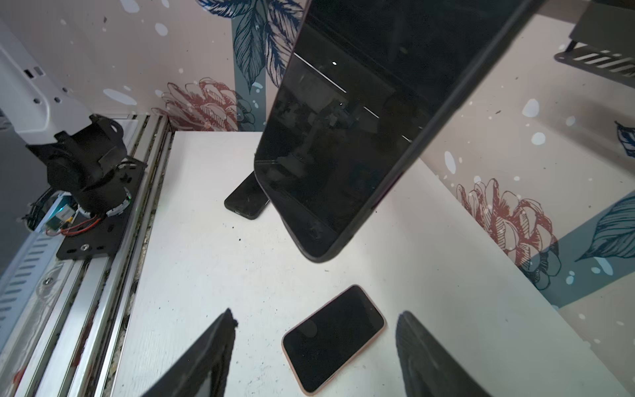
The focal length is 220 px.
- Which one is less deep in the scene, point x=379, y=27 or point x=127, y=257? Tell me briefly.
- Point x=379, y=27 is in front.
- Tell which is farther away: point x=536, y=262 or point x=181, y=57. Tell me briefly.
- Point x=181, y=57 lies farther out.
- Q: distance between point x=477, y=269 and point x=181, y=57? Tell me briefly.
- Roughly 80.9 centimeters.
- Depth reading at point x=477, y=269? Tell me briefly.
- 45.5 centimeters or so.
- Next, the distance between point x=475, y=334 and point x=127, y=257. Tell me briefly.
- About 57.3 centimeters apart.
